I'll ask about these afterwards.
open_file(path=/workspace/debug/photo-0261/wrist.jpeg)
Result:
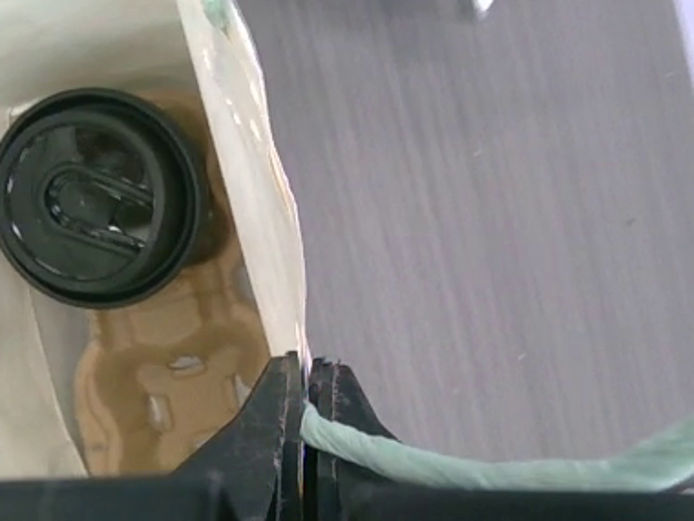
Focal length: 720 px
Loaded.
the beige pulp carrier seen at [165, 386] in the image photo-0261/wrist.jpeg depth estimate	34 centimetres
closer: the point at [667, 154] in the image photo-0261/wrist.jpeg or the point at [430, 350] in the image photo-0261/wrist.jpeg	the point at [430, 350] in the image photo-0261/wrist.jpeg
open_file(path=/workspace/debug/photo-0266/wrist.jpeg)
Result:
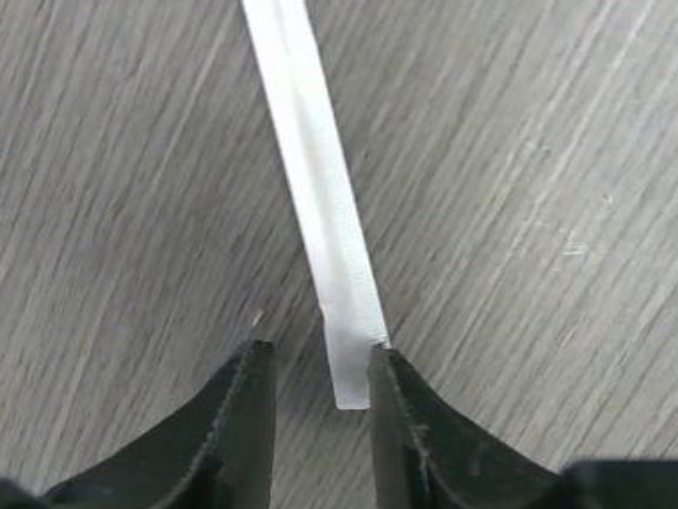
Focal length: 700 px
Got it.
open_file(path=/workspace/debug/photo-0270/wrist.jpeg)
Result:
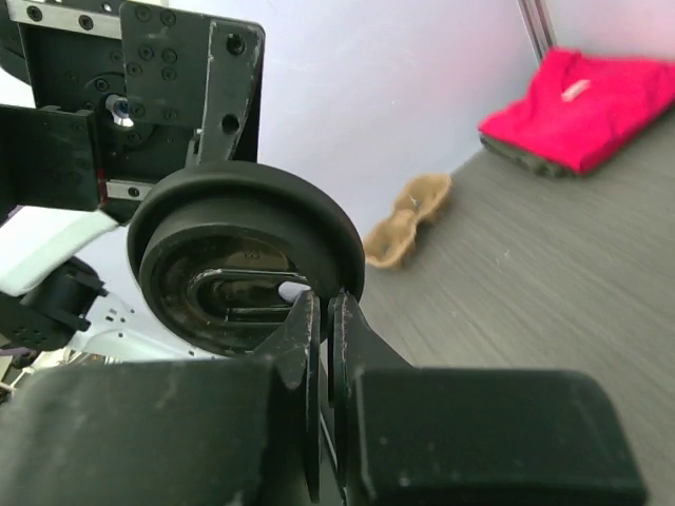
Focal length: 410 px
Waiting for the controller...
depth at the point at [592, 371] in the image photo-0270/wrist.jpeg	44 centimetres
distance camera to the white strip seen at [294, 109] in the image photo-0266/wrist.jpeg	14 centimetres
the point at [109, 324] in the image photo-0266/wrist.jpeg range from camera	16 centimetres
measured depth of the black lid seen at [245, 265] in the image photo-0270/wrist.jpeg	14 centimetres
